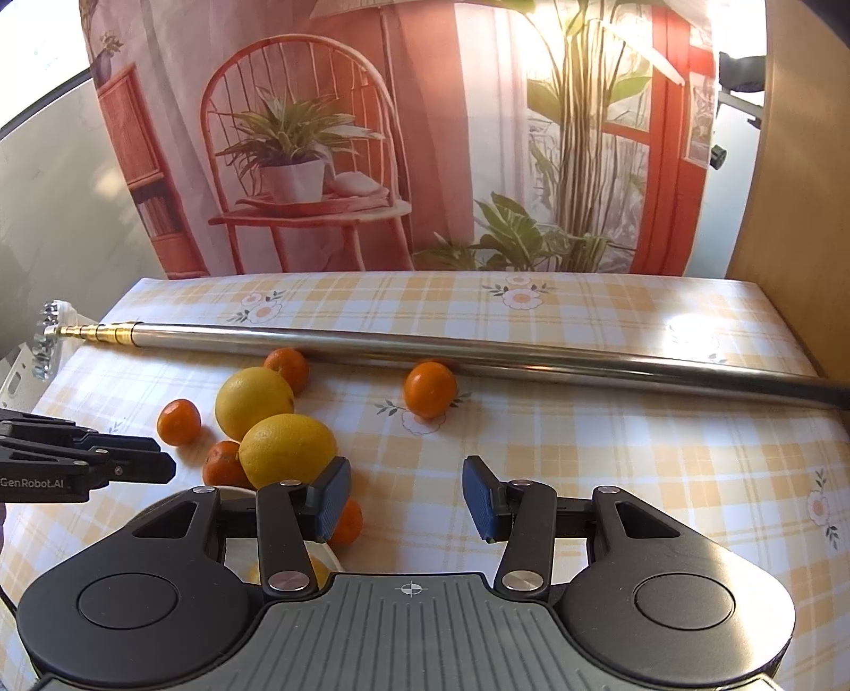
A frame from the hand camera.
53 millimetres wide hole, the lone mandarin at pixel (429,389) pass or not yep
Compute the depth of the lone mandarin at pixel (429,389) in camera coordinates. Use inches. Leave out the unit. 10.5
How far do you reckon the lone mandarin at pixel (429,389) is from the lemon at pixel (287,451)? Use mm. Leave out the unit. 102
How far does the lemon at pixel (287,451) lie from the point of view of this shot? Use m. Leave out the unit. 0.220
